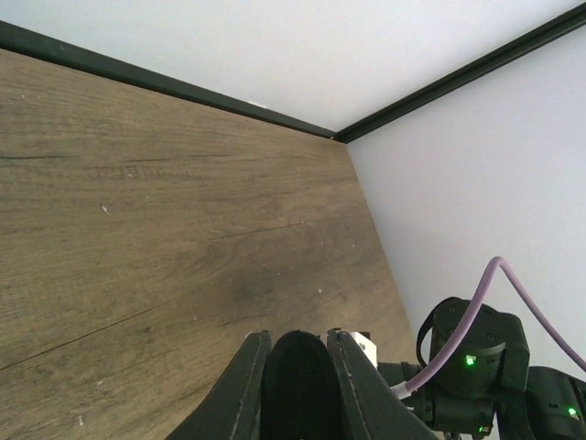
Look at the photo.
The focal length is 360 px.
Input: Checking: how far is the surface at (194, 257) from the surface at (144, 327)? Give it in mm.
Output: Roughly 88 millimetres.
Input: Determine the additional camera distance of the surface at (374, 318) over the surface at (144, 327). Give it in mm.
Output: Roughly 357 millimetres.
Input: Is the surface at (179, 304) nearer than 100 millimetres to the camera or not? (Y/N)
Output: N.
